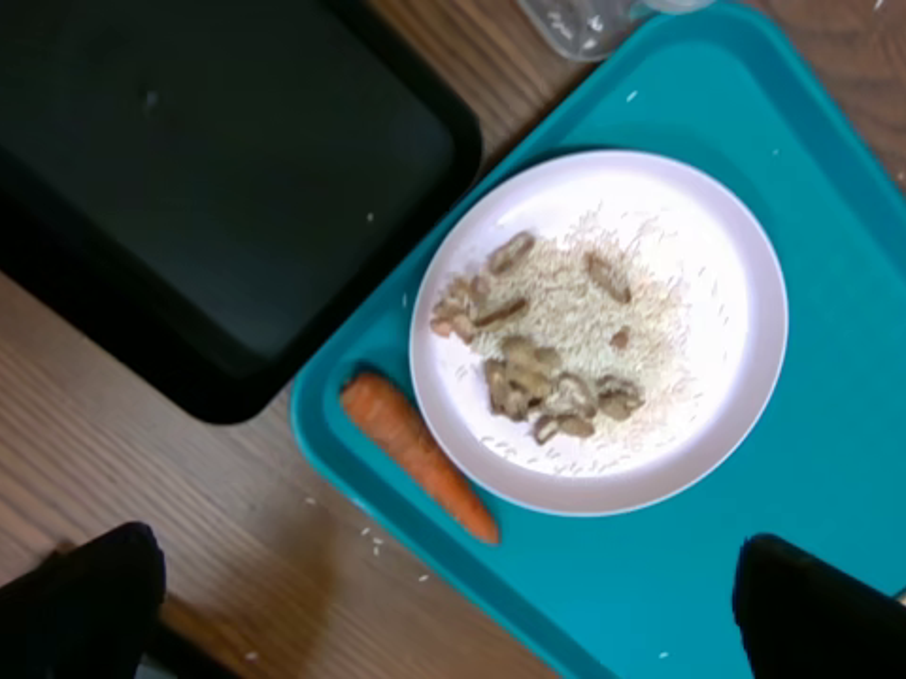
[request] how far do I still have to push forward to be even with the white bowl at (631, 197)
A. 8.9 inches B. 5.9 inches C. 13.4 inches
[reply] A
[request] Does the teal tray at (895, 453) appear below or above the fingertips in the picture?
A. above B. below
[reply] A
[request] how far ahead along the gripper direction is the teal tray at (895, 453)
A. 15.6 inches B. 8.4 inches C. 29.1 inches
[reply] B
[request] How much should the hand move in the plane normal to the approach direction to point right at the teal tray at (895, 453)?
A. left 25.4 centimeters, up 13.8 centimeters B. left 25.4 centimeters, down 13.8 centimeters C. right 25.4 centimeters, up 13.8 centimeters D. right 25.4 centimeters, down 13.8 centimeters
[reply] D
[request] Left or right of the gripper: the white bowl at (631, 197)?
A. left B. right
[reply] B
